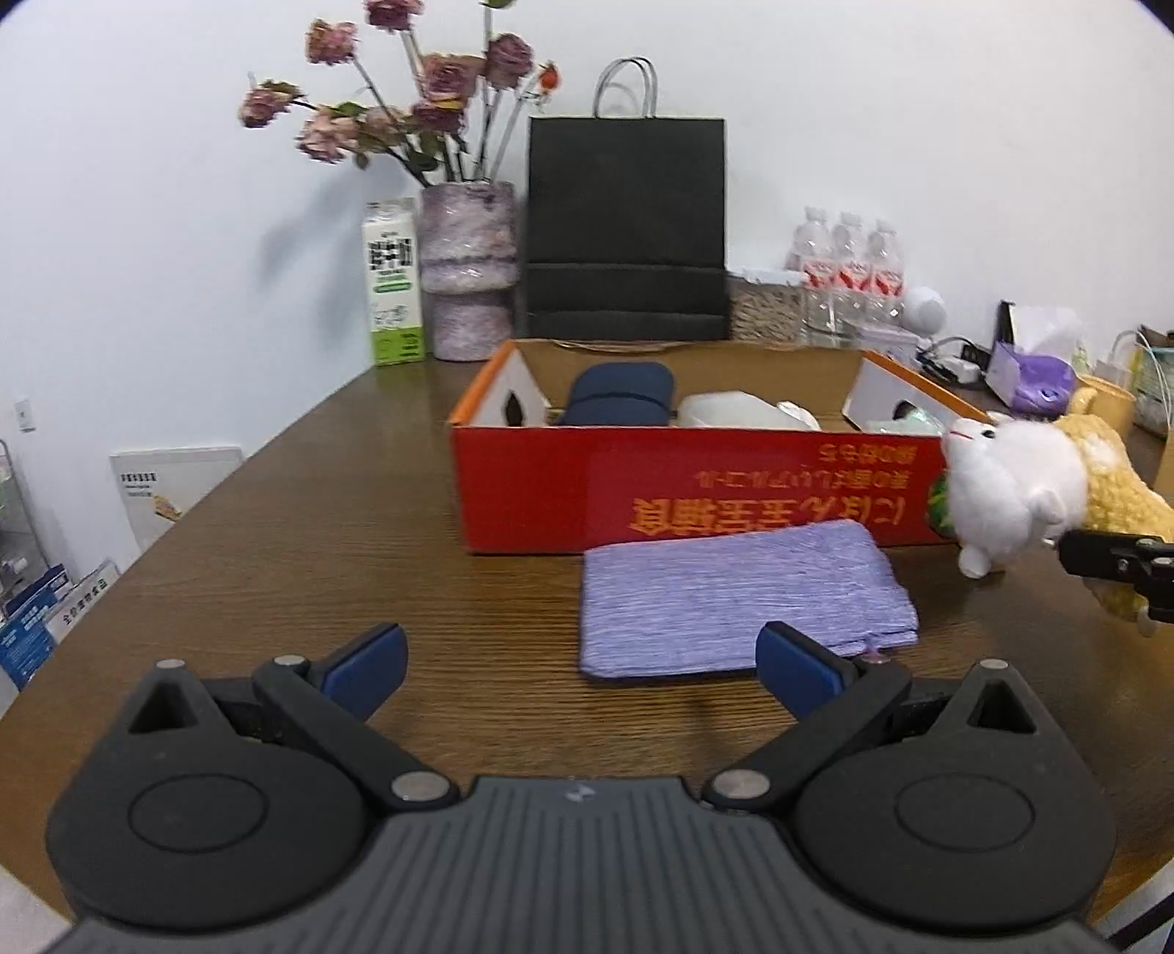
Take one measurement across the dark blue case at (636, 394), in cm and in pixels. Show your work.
Physical span: about 6.8 cm
Endpoints: (569, 394), (673, 394)
Apparent span = 673 - 569 = 104 px
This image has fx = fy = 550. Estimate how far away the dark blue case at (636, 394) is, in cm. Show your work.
Depth = focal length * physical span / apparent span = 550 * 6.8 / 104 = 36.0 cm
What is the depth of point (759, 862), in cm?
4.4
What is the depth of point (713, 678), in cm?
20.5
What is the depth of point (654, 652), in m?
0.20
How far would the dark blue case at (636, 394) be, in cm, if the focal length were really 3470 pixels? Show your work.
Depth = focal length * physical span / apparent span = 3470 * 6.8 / 104 = 226.9 cm
